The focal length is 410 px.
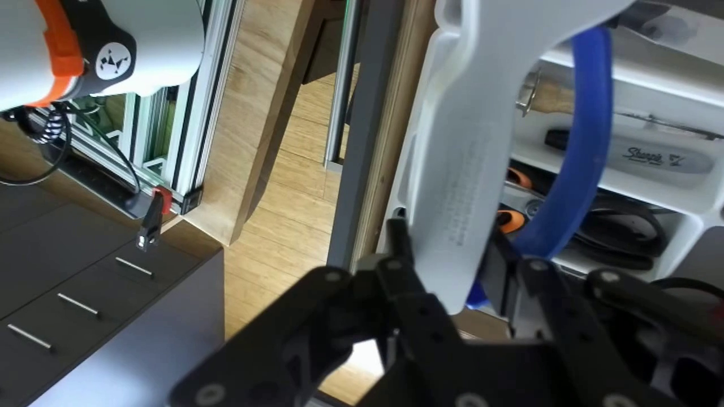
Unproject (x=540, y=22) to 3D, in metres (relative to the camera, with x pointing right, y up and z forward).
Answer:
(0.052, 0.054, 0.123)

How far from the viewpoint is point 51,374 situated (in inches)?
47.32

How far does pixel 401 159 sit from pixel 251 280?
1.599m

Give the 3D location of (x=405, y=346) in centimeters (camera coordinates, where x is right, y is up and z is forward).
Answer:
(0.9, -3.0, 8.9)

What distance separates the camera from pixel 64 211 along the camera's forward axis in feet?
5.890

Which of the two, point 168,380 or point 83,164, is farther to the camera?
point 168,380

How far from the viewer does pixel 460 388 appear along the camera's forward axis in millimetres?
72

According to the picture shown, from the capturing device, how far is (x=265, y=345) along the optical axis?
3.62 inches

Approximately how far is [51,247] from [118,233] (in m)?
0.230

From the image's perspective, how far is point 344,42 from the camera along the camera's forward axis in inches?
14.72

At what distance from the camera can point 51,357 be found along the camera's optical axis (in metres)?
1.242

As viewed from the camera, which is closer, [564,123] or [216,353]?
[216,353]

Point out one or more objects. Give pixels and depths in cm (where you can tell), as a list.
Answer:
- white handle (458, 169): 14.2 cm
- curved blue band (591, 130)

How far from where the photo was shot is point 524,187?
0.390 m

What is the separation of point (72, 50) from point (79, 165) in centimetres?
30.9

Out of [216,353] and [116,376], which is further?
[116,376]

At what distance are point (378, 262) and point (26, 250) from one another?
1.933 metres

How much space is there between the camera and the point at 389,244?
149mm
